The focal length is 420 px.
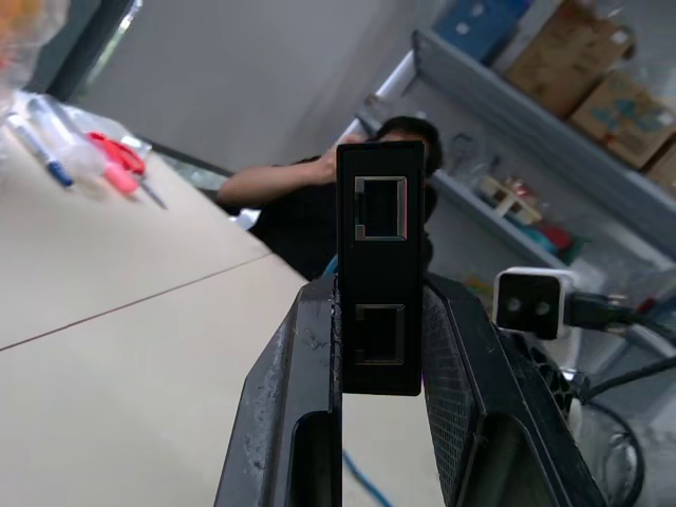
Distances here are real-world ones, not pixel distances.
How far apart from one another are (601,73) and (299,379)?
4.995ft

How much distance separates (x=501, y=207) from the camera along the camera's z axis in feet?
5.122

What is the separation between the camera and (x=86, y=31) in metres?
0.769

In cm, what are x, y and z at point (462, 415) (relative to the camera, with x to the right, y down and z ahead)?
(1.9, 2.5, 6.4)

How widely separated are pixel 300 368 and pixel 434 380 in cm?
2.9

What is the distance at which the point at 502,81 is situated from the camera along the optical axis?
132.0cm

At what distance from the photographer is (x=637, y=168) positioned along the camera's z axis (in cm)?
121.8

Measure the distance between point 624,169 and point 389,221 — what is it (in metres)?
1.449

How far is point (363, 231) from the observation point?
93mm

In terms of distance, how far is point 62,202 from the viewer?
41.7cm

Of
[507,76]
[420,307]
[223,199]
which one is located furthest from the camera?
[507,76]

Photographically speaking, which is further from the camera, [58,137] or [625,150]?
[625,150]

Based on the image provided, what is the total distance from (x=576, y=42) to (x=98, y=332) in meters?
1.483

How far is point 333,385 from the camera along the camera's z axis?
0.206ft

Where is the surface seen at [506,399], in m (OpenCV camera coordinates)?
(0.025, 0.021, 0.060)

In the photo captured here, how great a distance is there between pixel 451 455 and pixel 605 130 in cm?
145.5

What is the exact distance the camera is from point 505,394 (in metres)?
0.061

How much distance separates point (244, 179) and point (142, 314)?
2.057ft

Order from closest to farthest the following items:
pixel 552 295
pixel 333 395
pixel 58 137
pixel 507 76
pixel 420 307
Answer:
1. pixel 333 395
2. pixel 420 307
3. pixel 552 295
4. pixel 58 137
5. pixel 507 76

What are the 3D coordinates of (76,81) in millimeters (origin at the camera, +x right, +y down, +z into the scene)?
(-499, -334, 786)

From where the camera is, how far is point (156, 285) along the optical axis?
40.3 cm

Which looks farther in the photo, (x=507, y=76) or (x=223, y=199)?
(x=507, y=76)

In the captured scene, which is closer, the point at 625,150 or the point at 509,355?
the point at 509,355
